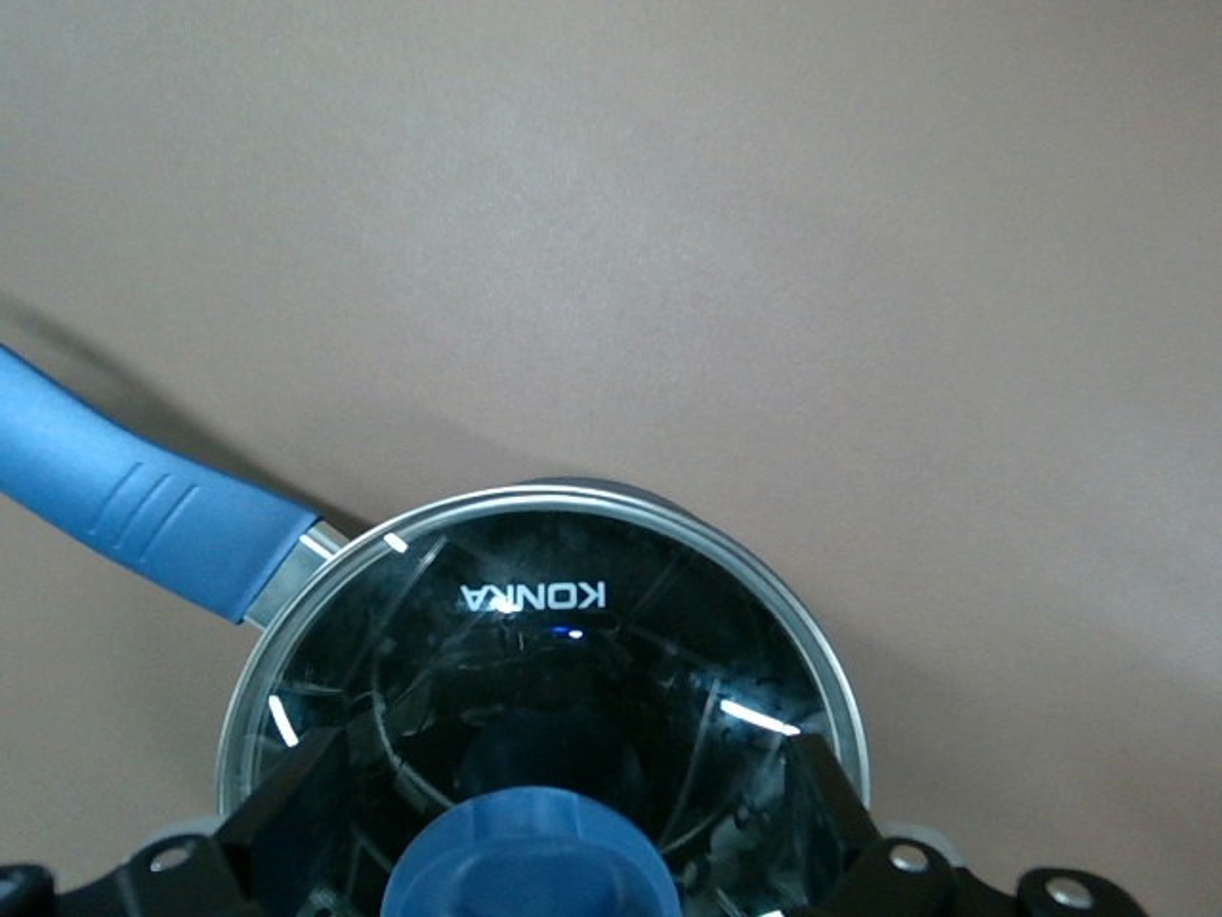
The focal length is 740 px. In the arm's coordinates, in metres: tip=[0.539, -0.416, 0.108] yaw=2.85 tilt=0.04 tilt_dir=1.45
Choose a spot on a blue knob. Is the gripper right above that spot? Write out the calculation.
Blue knob: at (527, 860)
Where the gripper would land: (576, 694)
Offset right in the image ≈ -0.008 m
Offset up in the image ≈ -0.015 m
Image right, in the arm's axes = (cos(yaw), sin(yaw)) = (cos(2.85), sin(2.85)) = (-0.958, 0.287)
Image up, in the arm's axes = (-sin(yaw), cos(yaw)) = (-0.287, -0.958)
Move = offset right * image right + offset up * image up = -0.008 * (-0.958, 0.287) + (-0.015) * (-0.287, -0.958) = (0.012, 0.012) m
Target = tip + move = (0.539, -0.416) + (0.012, 0.012) = (0.551, -0.404) m
Length of the move = sqrt(0.012^2 + 0.012^2) = 0.017 m
Lined up (within 0.02 m)? 0.017 < 0.02, so yes
